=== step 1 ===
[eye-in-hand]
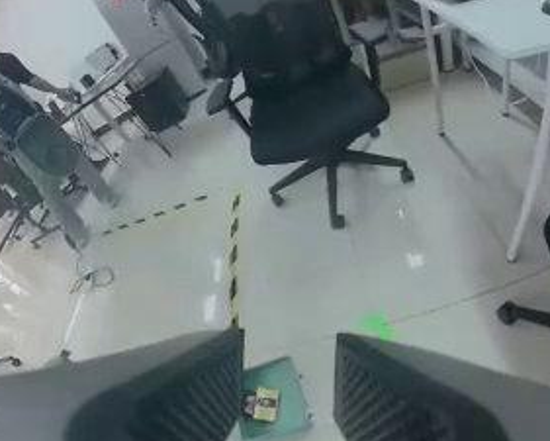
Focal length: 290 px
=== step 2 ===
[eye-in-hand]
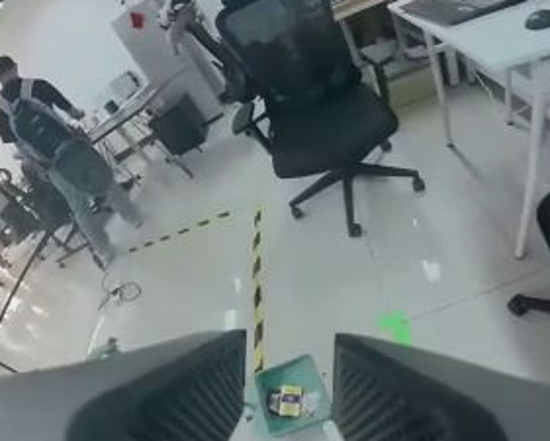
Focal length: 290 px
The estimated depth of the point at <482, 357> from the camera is 751 millimetres.
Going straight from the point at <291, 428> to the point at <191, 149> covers 2800 millimetres.
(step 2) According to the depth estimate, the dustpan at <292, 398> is 947 millimetres from the camera.
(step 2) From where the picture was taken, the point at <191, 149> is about 3077 millimetres away.
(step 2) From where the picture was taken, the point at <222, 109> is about 3401 millimetres away.
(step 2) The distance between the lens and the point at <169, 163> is 3143 millimetres.
